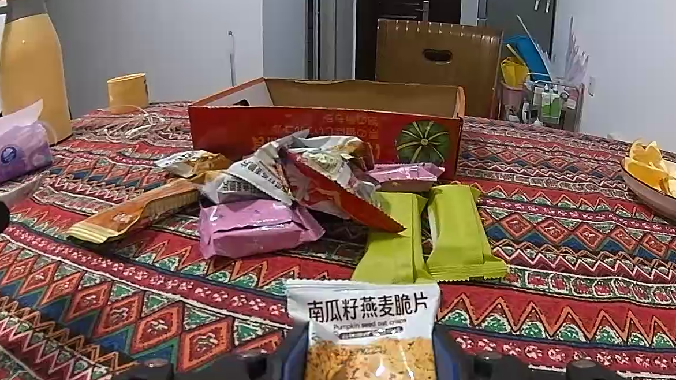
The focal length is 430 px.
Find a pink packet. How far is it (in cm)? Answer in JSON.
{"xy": [258, 226], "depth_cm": 31.8}
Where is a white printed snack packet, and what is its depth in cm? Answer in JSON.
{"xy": [370, 369], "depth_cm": 13.4}
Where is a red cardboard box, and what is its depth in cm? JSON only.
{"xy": [409, 121], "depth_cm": 44.0}
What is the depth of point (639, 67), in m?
1.14
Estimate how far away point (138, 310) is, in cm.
25.4
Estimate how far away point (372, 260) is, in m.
0.29
